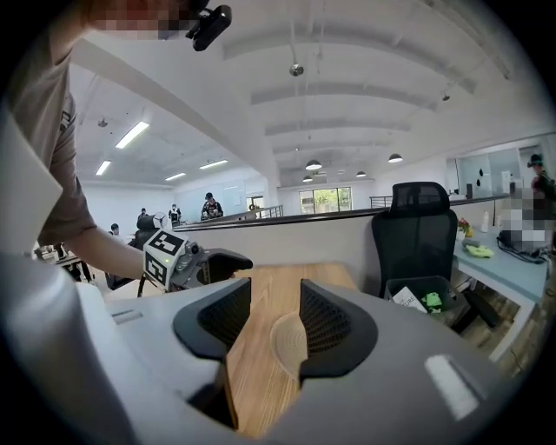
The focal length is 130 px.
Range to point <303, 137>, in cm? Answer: 457.7
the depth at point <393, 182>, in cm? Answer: 501.6
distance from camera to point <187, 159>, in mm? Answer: 5228
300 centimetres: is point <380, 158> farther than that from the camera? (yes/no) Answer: Yes.
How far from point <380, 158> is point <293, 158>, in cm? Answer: 454.4
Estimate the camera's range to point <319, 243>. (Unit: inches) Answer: 28.1
